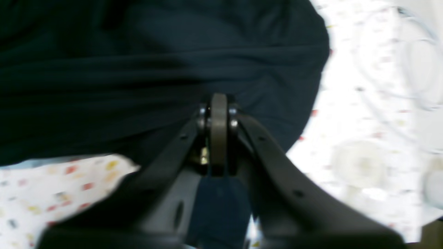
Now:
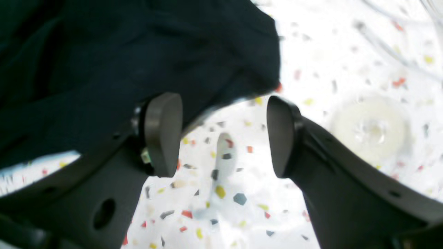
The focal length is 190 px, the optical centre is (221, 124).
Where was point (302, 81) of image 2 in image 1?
[323, 120]
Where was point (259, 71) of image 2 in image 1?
[294, 104]
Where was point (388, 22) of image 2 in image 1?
[380, 92]
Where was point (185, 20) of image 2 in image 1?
[243, 46]
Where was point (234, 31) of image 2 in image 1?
[281, 68]
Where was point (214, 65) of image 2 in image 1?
[261, 90]
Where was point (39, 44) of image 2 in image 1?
[86, 20]
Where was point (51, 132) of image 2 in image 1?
[76, 115]
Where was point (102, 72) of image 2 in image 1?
[154, 69]
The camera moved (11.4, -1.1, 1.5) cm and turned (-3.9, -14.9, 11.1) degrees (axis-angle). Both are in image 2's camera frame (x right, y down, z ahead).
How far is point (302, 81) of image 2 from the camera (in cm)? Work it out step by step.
Same point in image 1: (323, 120)
Lens distortion: small
With the camera's turn undone = (323, 120) rotated by (3.9, 14.9, -11.1) degrees = (395, 76)
Parallax in x = 395 − 302 = 93 px
Pixels from centre = 395 − 221 = 174 px
Depth = (focal length × move right − pixels from centre × move ahead) / parallax = (190 × 11.4 − 174 × 1.5) / 93 = (2166 − 261) / 93 = 1905 / 93 = 20.5 cm
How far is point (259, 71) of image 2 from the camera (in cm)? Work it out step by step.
Same point in image 1: (294, 104)
Lens distortion: small
With the camera's turn undone = (294, 104) rotated by (3.9, 14.9, -11.1) degrees = (352, 65)
Parallax in x = 352 − 259 = 93 px
Pixels from centre = 352 − 221 = 131 px
Depth = (focal length × move right − pixels from centre × move ahead) / parallax = (190 × 11.4 − 131 × 1.5) / 93 = (2166 − 196.5) / 93 = 1969.5 / 93 = 21.2 cm
